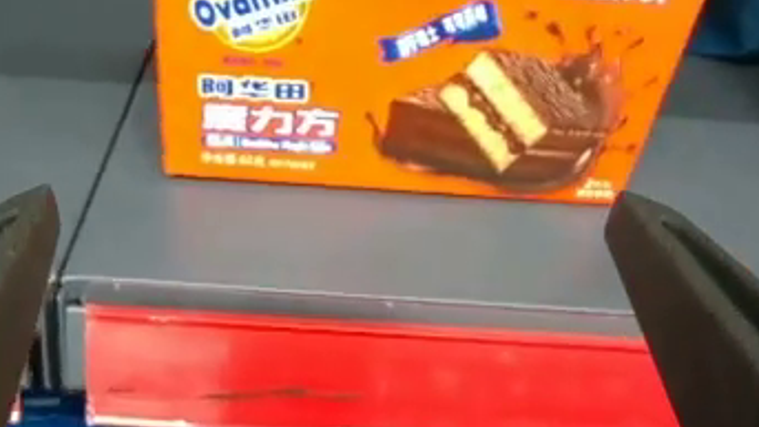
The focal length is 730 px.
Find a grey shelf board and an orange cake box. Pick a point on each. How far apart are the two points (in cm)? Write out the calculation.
Grey shelf board: at (317, 253), depth ≈ 25.3 cm
Orange cake box: at (419, 36), depth ≈ 24.1 cm
Offset in the image plane ≈ 7.9 cm
Depth offset = 25.3 − 24.1 = 1.2 cm
Total distance = √(offset in the image plane² + depth offset²) = √(7.9² + 1.2²) = 8.0 cm
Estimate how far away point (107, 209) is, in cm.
26.5
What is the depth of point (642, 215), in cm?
11.5
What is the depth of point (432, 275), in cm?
25.0
